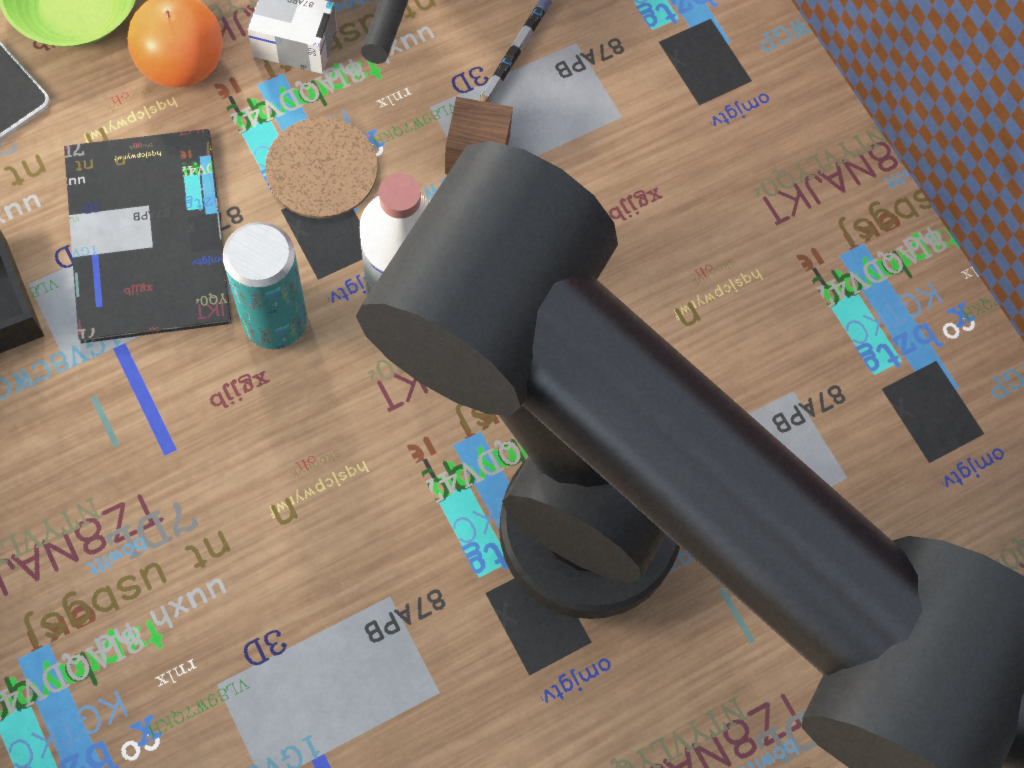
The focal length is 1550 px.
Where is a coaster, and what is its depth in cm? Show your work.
Pixel: (321, 167)
Endpoints: (266, 172), (376, 163)
Size in the image = √((376 − 266)² + (172 − 163)²) = 110 px
Physical size ≈ 9.3 cm
Depth = focal length × physical size / size in the image = 1550 × 9.3 / 110 = 131.0 cm
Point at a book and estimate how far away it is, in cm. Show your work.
Pixel: (145, 236)
Endpoints: (71, 244), (220, 227)
Size in the image = √((220 − 71)² + (244 − 227)²) = 150 px
Physical size ≈ 12.2 cm
Depth = focal length × physical size / size in the image = 1550 × 12.2 / 150 = 126.1 cm
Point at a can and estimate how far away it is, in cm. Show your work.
Pixel: (266, 284)
Endpoints: (233, 293), (299, 277)
Size in the image = √((299 − 233)² + (293 − 277)²) = 68 px
Physical size ≈ 5.1 cm
Depth = focal length × physical size / size in the image = 1550 × 5.1 / 68 = 116.2 cm
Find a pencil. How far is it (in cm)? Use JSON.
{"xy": [515, 50], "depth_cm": 136.1}
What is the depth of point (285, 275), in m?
1.147
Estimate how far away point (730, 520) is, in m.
0.845
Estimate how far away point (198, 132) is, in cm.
131.9
